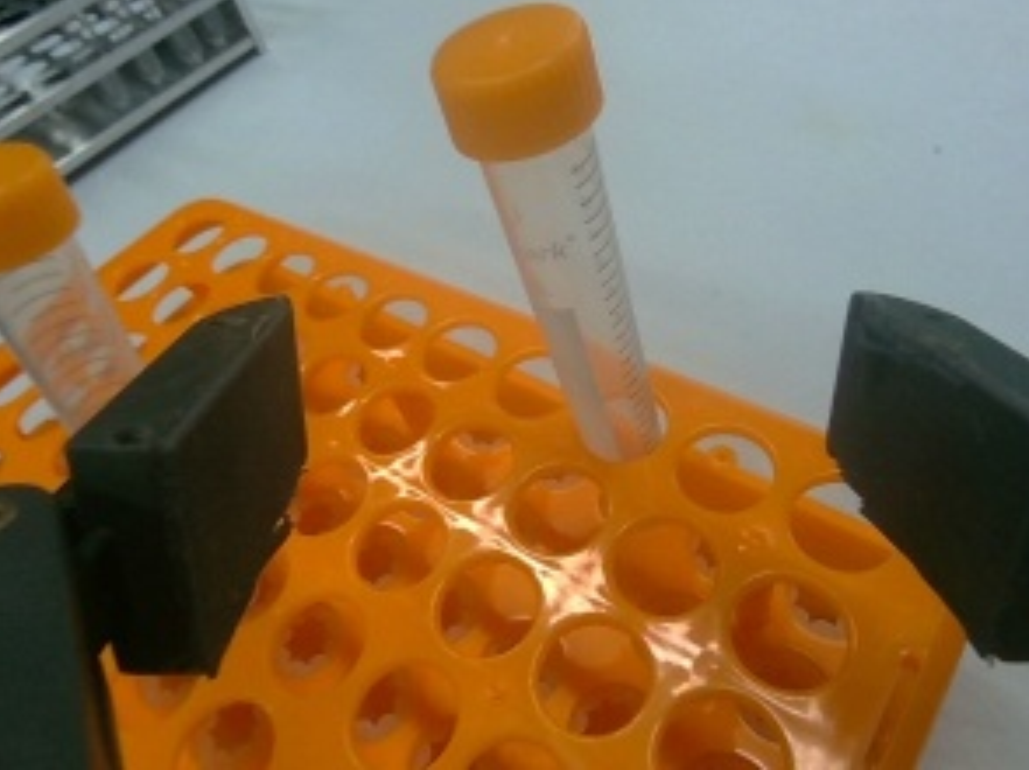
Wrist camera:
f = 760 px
From this vantage point, how far off is the orange rack seen at x=537, y=603 (cm)? Number only.
13.2

Which is farther from the spot the photo was taken from, the metal rack seen at x=22, y=64 or the orange cap seen at x=516, y=82?
metal rack

Any idea how wide the orange cap seen at x=516, y=82 is (cm)? Number only.
2.0

